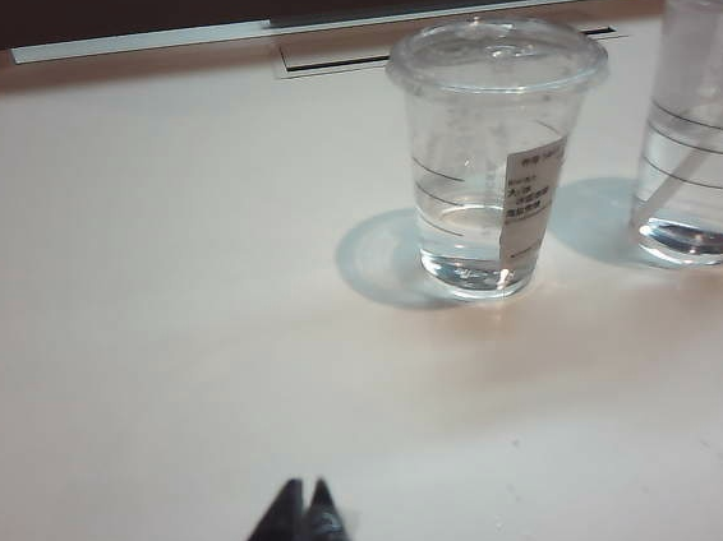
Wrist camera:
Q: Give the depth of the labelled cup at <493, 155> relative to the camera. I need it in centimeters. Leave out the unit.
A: 25.1
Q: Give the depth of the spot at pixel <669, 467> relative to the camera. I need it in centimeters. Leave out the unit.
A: 22.9
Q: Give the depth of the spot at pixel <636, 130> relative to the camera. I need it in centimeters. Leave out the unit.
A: 46.2
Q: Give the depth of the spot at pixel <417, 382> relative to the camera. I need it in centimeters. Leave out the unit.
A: 27.0
